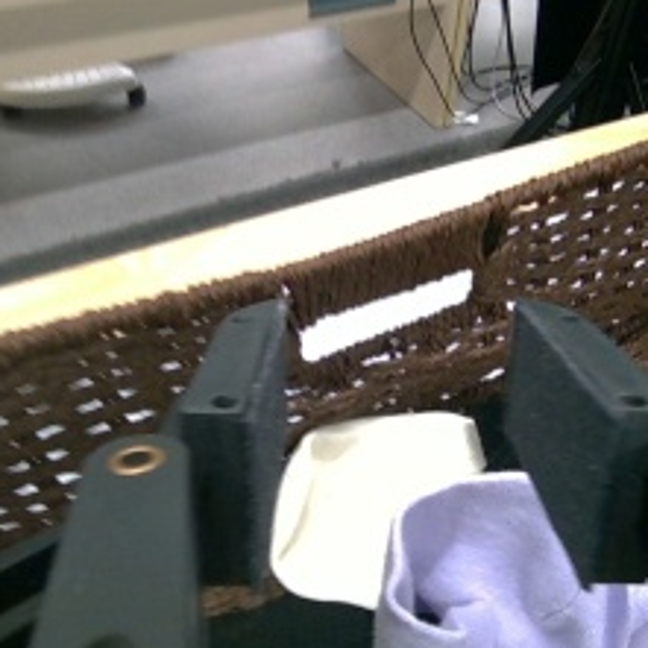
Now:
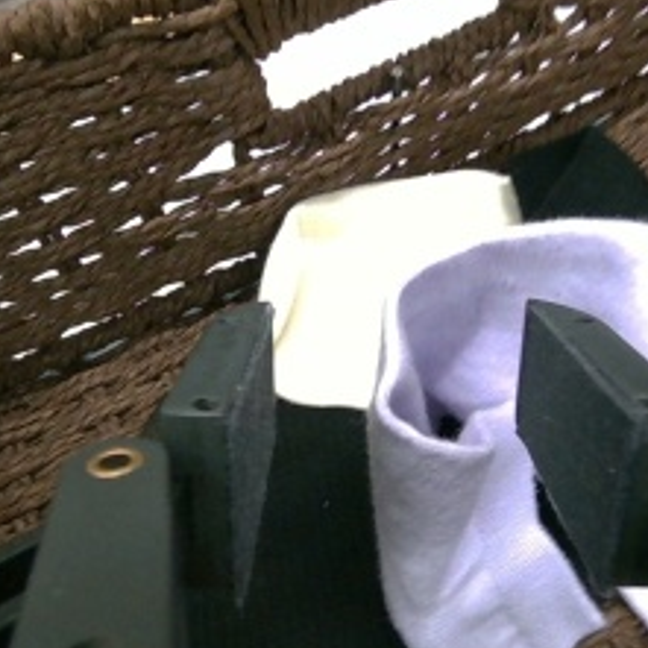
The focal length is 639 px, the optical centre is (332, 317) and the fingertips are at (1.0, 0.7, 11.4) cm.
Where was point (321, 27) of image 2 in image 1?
[345, 313]
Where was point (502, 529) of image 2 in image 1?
out of view
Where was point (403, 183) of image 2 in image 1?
[392, 418]
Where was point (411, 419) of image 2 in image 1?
[407, 609]
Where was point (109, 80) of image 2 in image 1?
[199, 342]
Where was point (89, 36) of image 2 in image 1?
[195, 316]
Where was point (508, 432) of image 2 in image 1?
[475, 626]
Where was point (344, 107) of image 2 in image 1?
[354, 362]
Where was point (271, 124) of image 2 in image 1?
[300, 373]
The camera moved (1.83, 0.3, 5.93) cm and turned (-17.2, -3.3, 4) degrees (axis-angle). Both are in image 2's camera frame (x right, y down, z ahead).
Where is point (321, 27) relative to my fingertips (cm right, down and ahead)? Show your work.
Same point in image 1: (345, 313)
Lens distortion: small
Corrected for the turn = (345, 313) rotated by (17.2, 3.3, -4) degrees = (376, 112)
Parallax in y = 112 − 27 = 85 px
Pixels from centre = 112 − 317 = -205 px
Depth = (focal length × move down − pixels from centre × move ahead) ÷ parallax = (639 × 0.3 − (-205) × 5.93) ÷ 85 = (191.7 − (-1215.65)) ÷ 85 = 1407.35 ÷ 85 = 16.6 cm
Right of the camera = (x − centre x) × depth ÷ focal length = (321 − 332) × 16.6 ÷ 639 = -0.3 cm
Down from the camera = (y − centre y) × depth ÷ focal length = (27 − 317) × 16.6 ÷ 639 = -7.5 cm
From the fingertips = (right, down, depth) − fingertips = (-0.3, -7.5, 16.6) − (1.0, 0.7, 11.4) = (-1.3, -8.2, 5.2) cm
Would closing now pinch that exact spot? no
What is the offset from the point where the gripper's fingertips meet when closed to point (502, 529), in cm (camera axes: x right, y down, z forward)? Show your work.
Same point in image 1: out of view, so can't triangulate
Depth by eye ≈ 13.7 cm
Right of the camera = (x − centre x) × depth ÷ focal length = (502 − 332) × 13.7 ÷ 639 = 3.6 cm
Down from the camera = (y − centre y) × depth ÷ focal length = (529 − 317) × 13.7 ÷ 639 = 4.5 cm
From the fingertips = (right, down, depth) − fingertips = (3.6, 4.5, 13.7) − (1.0, 0.7, 11.4) = (2.6, 3.8, 2.3) cm
Would closing now pinch that exact spot? no
